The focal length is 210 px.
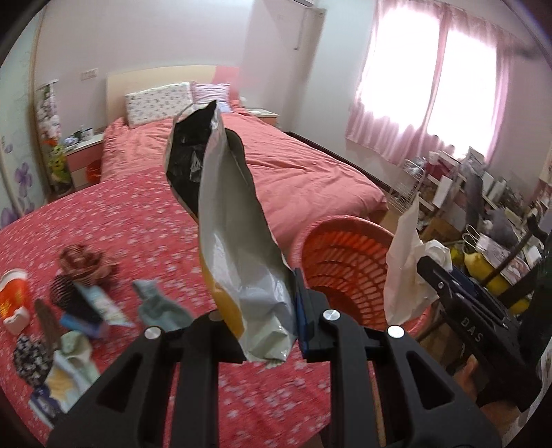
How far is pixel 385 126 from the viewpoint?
1.937 metres

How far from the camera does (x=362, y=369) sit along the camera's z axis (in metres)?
0.047

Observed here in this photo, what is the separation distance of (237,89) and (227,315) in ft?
8.505

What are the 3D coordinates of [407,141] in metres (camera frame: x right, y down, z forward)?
(1.384, -0.885, 1.786)

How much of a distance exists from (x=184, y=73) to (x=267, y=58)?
1119mm

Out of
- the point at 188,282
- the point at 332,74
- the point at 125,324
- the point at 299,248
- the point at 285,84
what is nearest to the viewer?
the point at 125,324

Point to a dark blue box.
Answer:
(86, 328)

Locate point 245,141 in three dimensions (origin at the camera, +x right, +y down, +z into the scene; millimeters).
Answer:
(-202, -579, 1363)

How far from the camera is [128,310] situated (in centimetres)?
19.0

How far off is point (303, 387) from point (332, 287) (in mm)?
381

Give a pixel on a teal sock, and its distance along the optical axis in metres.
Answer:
(159,303), 0.188 metres

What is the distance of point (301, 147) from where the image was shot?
4.729 ft

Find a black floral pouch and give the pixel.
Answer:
[31,355]

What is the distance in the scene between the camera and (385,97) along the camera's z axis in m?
1.809

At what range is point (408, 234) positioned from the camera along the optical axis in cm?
16.5

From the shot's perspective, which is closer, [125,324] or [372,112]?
[125,324]

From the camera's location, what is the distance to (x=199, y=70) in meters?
1.655

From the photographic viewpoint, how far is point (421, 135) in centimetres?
165.1

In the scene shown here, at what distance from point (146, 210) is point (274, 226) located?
472 mm

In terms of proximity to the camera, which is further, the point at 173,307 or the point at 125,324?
the point at 173,307

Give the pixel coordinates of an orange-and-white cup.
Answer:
(13, 293)
